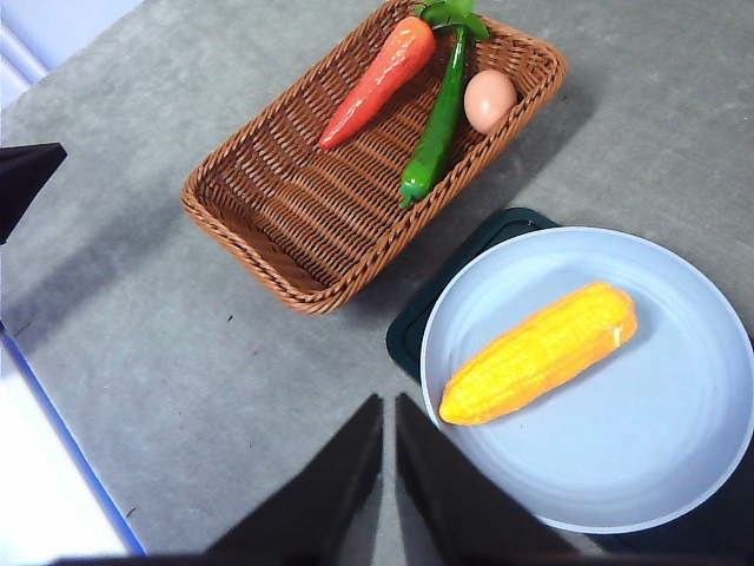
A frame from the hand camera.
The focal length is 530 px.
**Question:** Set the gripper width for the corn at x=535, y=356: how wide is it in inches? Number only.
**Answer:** 1.7

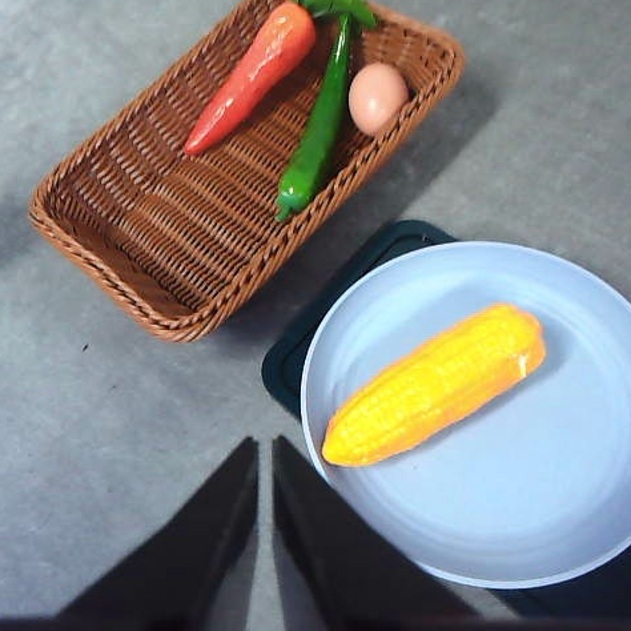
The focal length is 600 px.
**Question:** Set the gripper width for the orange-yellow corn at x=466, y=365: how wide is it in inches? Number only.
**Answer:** 1.7

